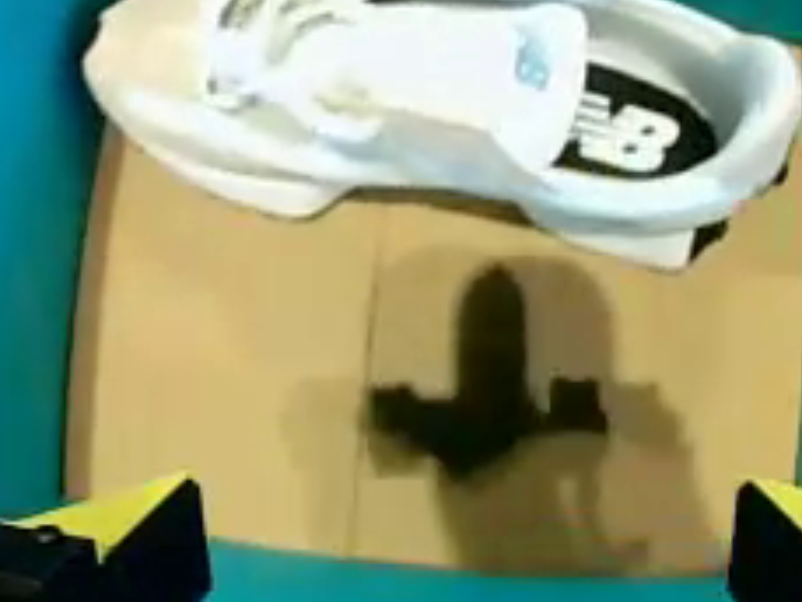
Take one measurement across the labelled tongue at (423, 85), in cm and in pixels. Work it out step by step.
Real span ≈ 9.2 cm
Opposite edges: (320, 85), (583, 85)
Span in pixels = 583 - 320 = 263 px
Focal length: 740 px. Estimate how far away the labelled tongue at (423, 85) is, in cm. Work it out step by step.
Depth = focal length × real span / span in pixels = 740 × 9.2 / 263 = 25.9 cm
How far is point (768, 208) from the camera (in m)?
0.346
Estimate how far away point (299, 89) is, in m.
0.240
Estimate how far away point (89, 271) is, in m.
0.313
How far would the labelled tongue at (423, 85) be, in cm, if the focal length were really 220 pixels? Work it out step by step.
Depth = focal length × real span / span in pixels = 220 × 9.2 / 263 = 7.7 cm
